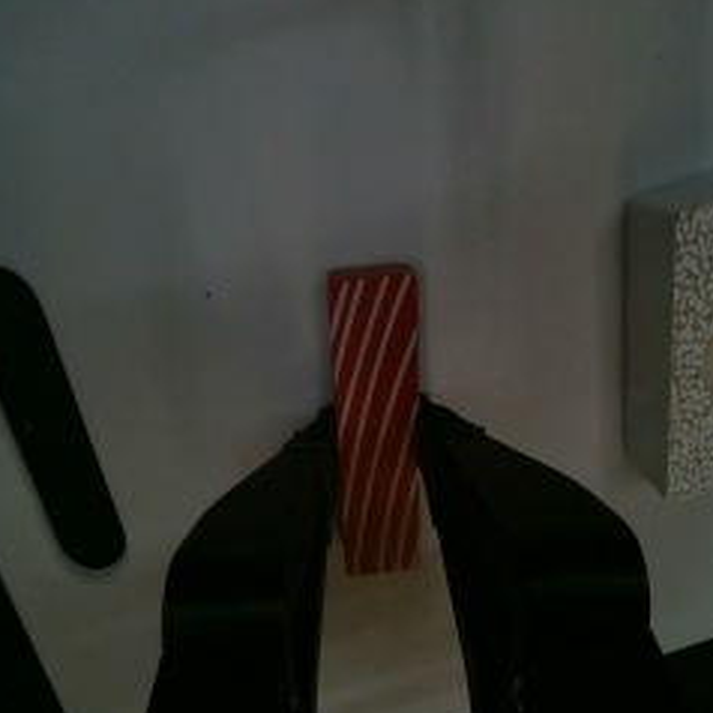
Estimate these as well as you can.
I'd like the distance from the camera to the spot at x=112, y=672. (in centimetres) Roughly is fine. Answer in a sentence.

In camera coordinates, the spot at x=112, y=672 has a depth of 16 cm.

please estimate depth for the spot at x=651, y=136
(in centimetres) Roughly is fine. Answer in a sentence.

As far as I can tell, the spot at x=651, y=136 is 13 cm from the camera.

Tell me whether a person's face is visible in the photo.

No, there is no face visible in the photo.

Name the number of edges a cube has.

A cube has twelve edges.

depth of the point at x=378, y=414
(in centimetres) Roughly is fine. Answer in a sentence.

As far as I can tell, the point at x=378, y=414 is 13 cm from the camera.

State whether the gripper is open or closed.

Closed around an object

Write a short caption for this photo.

A dark two-fingered gripper holds a striped red block above a pale surface.

